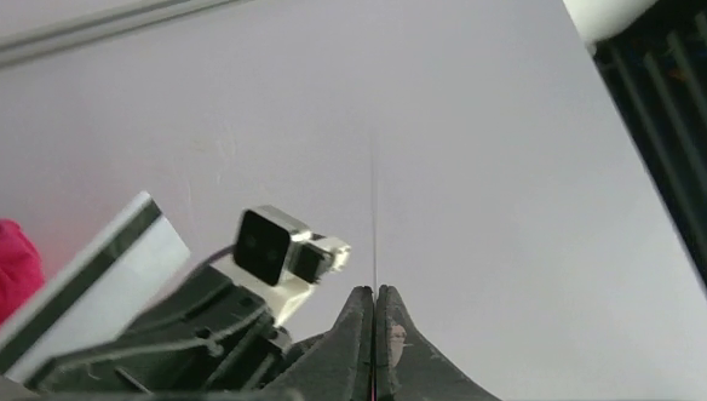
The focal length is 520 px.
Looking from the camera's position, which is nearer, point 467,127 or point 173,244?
point 173,244

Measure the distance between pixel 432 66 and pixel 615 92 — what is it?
188.4 centimetres

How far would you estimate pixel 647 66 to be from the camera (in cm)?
224.9

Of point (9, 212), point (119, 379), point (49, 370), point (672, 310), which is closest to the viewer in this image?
point (49, 370)

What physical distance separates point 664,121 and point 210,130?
2202 millimetres

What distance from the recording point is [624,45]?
2.343m

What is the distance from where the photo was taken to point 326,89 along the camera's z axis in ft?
2.664

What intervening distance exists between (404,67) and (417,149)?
13.6cm

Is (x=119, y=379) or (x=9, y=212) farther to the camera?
(x=9, y=212)

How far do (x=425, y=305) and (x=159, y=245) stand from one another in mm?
556

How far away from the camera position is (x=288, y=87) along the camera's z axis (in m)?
0.807

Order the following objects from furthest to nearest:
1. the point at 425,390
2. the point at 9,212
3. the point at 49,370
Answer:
the point at 9,212 > the point at 49,370 > the point at 425,390

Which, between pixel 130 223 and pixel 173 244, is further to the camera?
pixel 173 244

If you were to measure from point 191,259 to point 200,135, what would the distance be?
0.182 meters

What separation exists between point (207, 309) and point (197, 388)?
1.68 inches

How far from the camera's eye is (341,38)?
2.735 feet

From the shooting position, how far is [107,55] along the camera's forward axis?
31.15 inches

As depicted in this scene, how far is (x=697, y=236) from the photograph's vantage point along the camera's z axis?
7.170ft

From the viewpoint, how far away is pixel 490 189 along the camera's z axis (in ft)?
2.609

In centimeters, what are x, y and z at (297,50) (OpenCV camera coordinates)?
(-8.5, -22.9, 82.2)

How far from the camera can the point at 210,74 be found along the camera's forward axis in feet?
2.623

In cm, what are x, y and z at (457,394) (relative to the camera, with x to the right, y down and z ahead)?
(1.5, 2.8, 7.2)

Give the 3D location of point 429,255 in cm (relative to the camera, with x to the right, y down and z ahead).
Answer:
(11.2, 8.1, 76.3)
